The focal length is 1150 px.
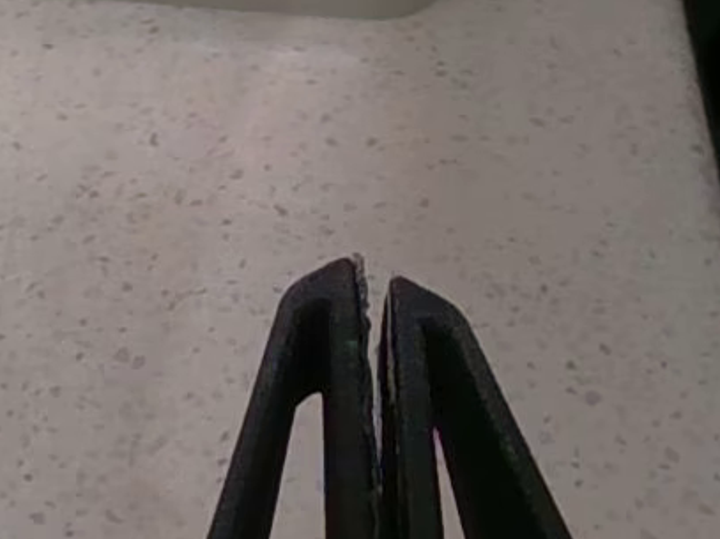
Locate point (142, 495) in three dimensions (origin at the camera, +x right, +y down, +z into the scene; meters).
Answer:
(-0.055, 0.057, 0.280)

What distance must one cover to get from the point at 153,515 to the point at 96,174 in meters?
0.107

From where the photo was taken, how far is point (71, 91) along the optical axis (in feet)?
1.141

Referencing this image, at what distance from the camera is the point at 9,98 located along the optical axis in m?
0.346

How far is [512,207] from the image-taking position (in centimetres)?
33.3

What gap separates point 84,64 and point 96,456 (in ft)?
0.434

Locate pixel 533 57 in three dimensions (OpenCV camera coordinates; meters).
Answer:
(0.052, -0.064, 0.365)

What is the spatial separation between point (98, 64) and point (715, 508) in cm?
21.8

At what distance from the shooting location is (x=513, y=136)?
34.7cm

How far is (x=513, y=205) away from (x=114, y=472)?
0.135 m

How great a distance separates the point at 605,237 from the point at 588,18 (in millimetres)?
83

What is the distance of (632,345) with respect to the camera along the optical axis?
31.1 cm

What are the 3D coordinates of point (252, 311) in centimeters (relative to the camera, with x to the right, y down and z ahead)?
(-3.0, 1.2, 31.0)

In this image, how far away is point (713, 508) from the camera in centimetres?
28.8

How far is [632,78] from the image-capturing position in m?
0.362

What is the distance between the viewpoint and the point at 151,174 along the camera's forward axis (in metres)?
0.333

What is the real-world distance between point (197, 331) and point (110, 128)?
7.5cm

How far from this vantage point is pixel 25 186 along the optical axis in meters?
0.328
